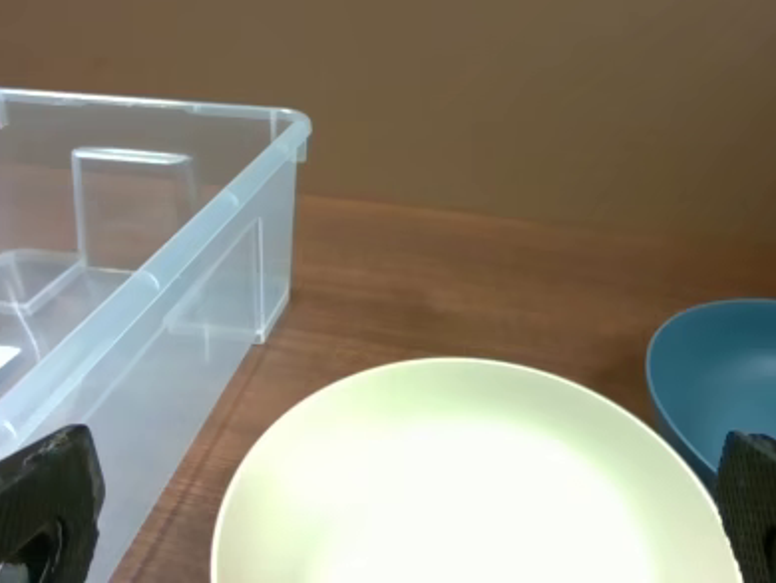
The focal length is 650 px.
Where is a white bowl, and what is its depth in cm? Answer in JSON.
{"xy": [456, 470], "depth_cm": 33.1}
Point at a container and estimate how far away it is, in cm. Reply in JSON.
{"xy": [58, 225], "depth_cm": 49.9}
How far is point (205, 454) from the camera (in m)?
0.34
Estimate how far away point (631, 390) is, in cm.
40.4
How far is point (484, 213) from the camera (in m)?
0.64
